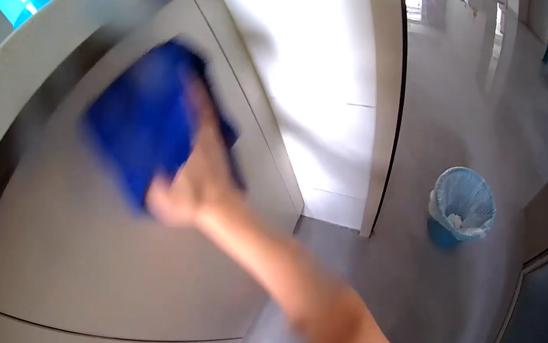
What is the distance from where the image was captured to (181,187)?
0.725 ft

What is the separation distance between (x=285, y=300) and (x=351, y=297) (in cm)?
8.3

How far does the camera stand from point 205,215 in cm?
24.6

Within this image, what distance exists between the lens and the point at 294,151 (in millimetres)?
522

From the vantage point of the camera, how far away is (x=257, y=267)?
26.0 centimetres

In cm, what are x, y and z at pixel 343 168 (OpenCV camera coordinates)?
(14.7, -0.7, 50.2)

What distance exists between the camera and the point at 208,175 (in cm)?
24.6

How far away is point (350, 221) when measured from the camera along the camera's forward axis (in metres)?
0.718

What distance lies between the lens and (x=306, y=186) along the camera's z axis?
2.074ft

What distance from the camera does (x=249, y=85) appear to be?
358 millimetres

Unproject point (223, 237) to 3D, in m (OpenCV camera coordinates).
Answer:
(-0.052, 0.070, 0.250)

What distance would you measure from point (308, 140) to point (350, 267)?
47.4cm

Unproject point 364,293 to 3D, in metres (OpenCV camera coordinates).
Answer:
(0.302, 0.375, 0.676)

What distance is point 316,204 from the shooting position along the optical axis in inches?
27.40
